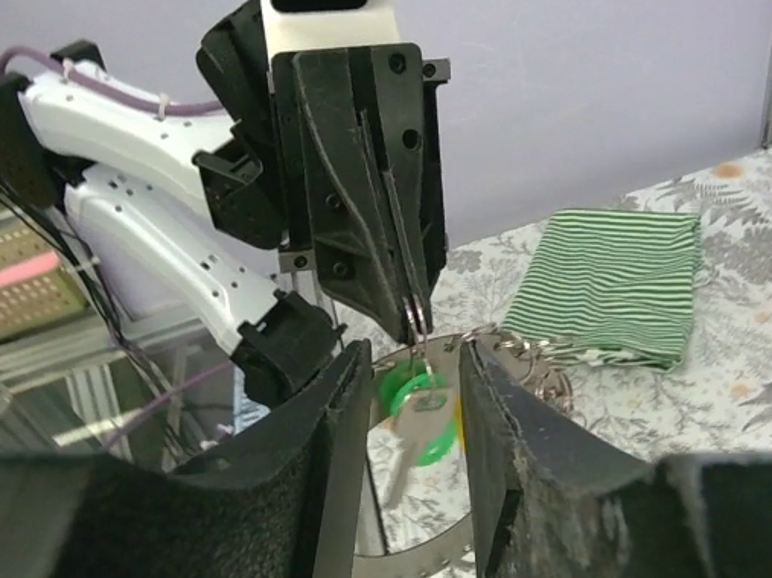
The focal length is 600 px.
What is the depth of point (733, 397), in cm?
53.8
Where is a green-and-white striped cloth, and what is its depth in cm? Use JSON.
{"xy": [608, 285], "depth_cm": 68.0}
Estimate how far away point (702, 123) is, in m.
0.89
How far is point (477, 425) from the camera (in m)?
0.11
